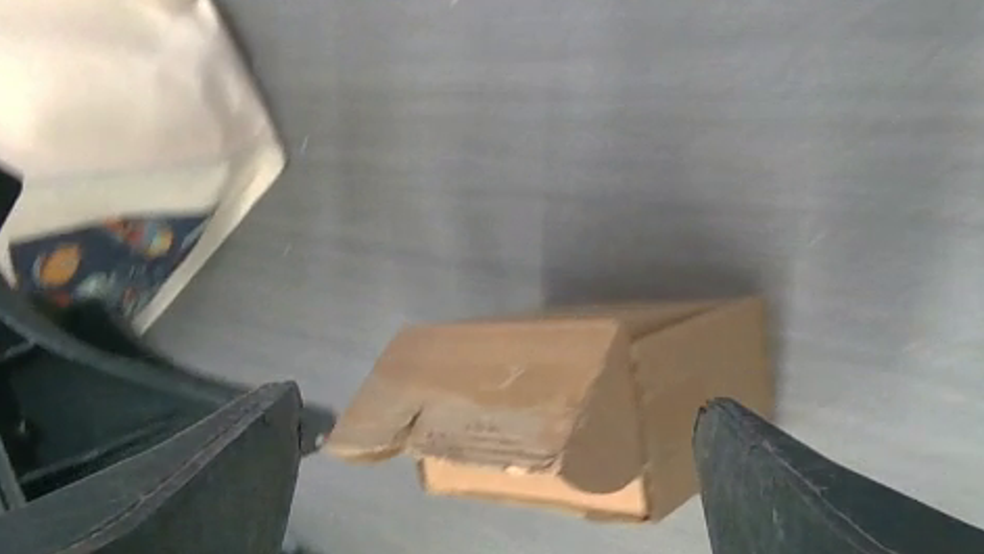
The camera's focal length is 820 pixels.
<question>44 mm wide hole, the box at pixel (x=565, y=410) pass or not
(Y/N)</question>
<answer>N</answer>
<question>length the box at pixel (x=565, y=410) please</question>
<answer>175 mm</answer>
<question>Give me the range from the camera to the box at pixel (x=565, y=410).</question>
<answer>245 mm</answer>
